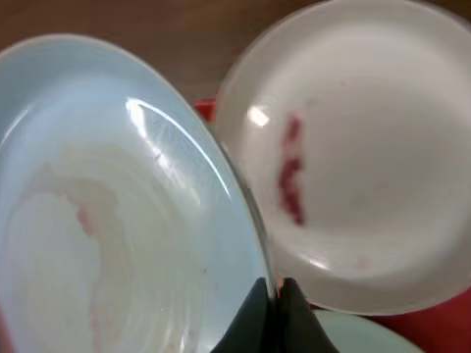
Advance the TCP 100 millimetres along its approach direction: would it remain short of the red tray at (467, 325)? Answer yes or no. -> No.
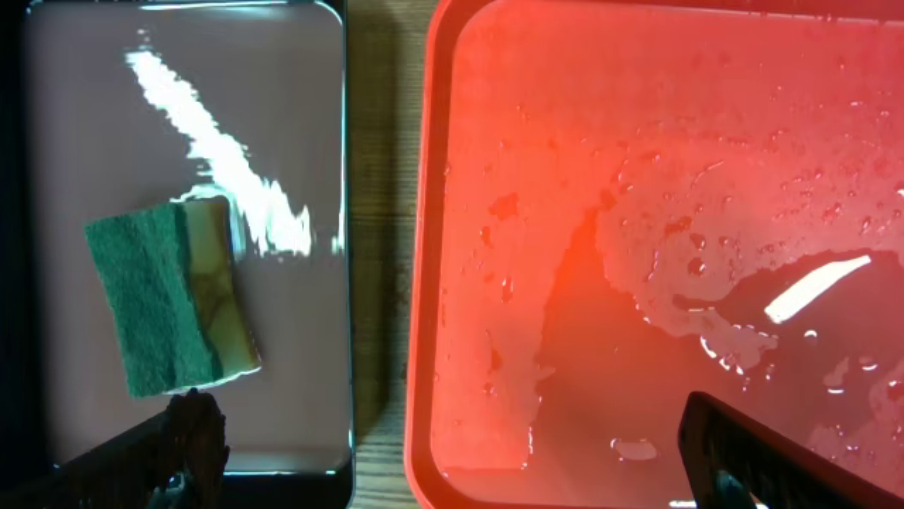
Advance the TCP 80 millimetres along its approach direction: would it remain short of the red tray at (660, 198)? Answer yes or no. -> Yes.
